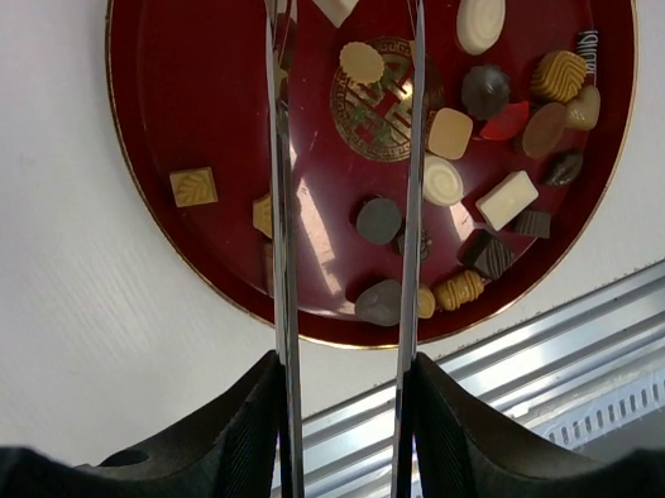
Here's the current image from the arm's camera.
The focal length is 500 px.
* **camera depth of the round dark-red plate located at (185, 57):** 27 centimetres
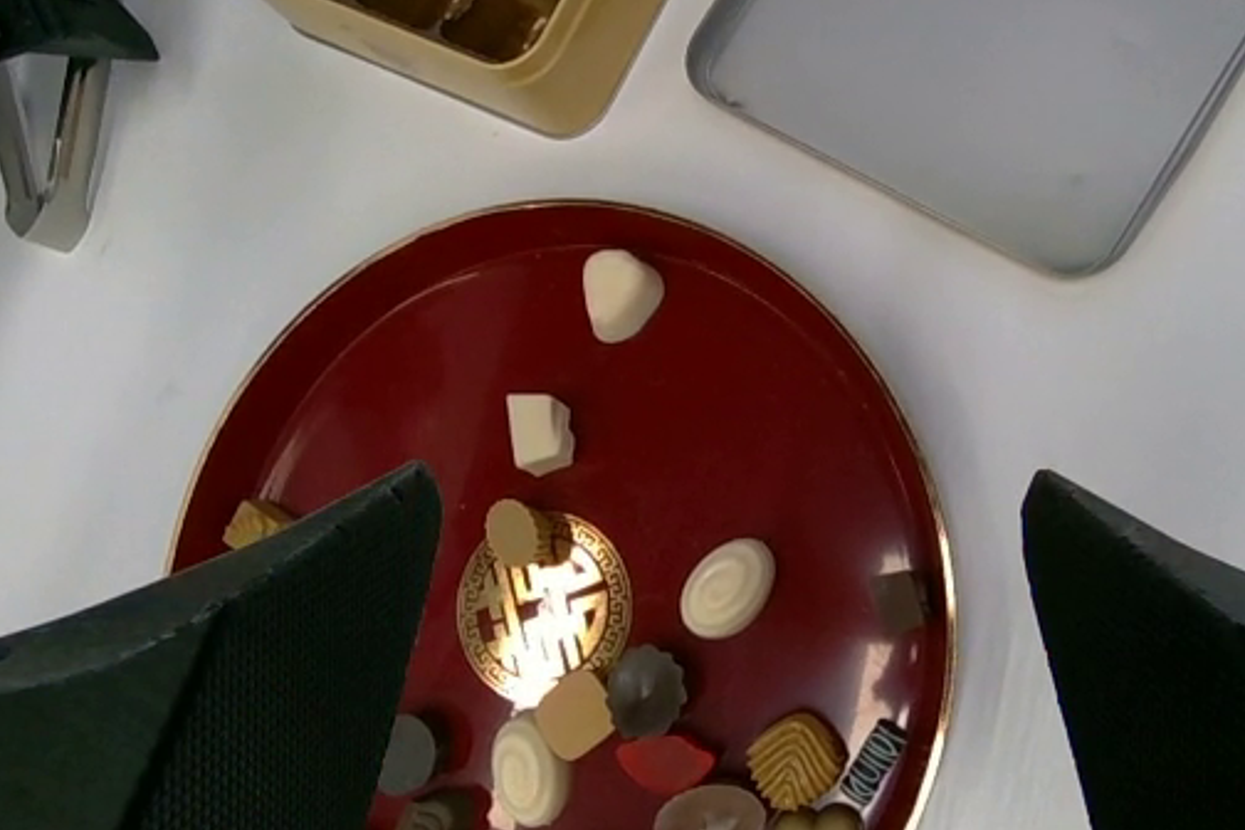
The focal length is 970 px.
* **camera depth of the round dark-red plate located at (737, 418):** 35 centimetres
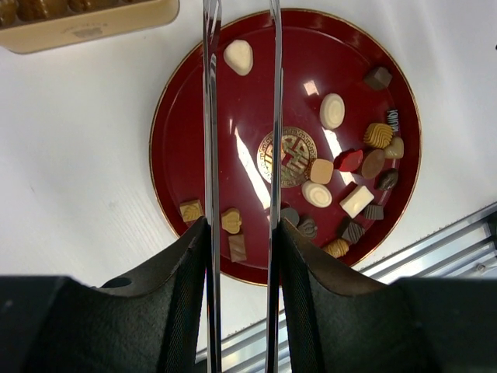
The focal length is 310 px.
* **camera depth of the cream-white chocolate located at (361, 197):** 35 centimetres
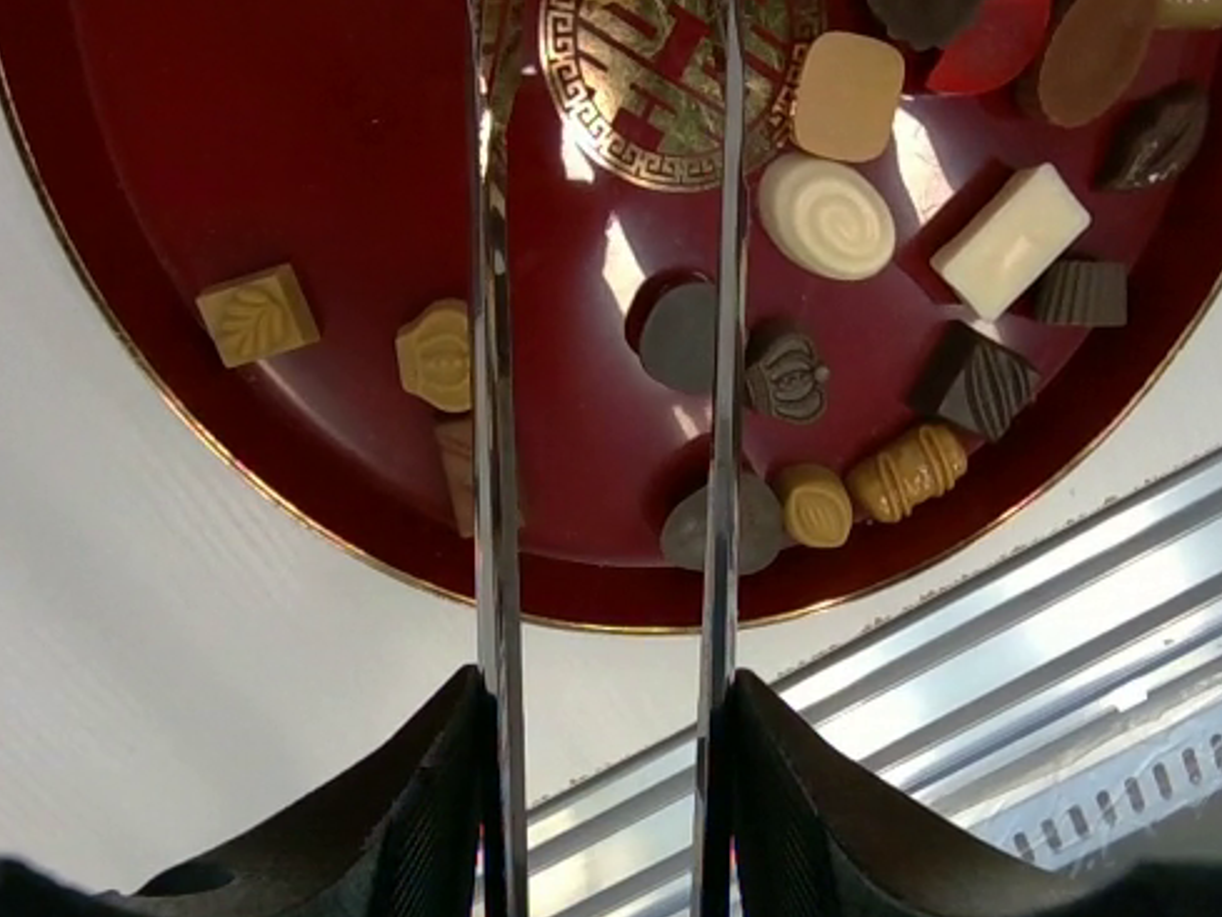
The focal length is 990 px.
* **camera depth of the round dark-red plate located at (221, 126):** 23 centimetres
